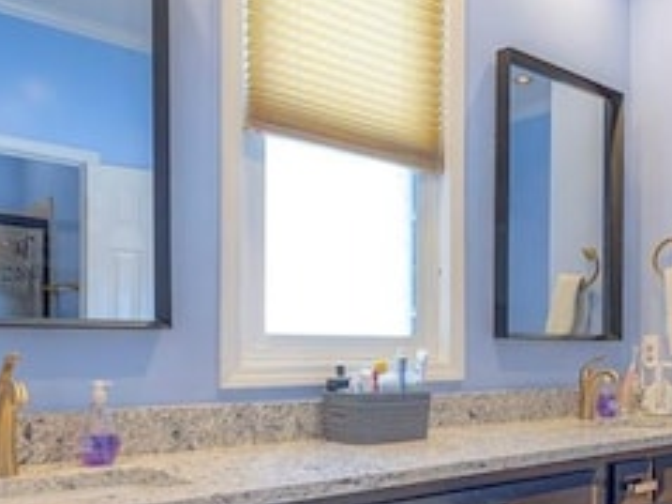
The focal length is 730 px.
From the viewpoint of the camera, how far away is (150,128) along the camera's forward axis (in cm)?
176

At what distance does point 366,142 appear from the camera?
213cm

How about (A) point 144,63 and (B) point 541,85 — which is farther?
(B) point 541,85

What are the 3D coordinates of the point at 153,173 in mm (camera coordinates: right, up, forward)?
(-390, 158, 1746)

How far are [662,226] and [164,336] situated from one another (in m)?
1.91

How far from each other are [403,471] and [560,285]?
53.7 inches

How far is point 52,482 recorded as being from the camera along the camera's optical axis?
4.64 feet

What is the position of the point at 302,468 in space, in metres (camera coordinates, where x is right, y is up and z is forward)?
(-0.06, -0.43, 1.39)

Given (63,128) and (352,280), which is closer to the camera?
(63,128)

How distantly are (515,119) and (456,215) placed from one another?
433 millimetres

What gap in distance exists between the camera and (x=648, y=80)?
9.22ft

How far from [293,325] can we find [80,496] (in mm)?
878

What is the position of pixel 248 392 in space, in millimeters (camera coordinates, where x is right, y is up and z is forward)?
(-206, -360, 1823)

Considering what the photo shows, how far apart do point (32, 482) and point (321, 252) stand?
961 millimetres

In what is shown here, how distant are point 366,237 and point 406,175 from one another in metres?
0.26

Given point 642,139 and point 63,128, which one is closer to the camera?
point 63,128

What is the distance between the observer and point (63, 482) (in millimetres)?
1420

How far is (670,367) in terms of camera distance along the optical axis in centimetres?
249

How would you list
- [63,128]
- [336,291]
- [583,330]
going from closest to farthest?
[63,128]
[336,291]
[583,330]

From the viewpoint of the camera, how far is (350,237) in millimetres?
2136

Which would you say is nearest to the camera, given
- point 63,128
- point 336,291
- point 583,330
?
point 63,128

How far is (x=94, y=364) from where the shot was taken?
5.36ft

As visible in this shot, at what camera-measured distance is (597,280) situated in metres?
2.61
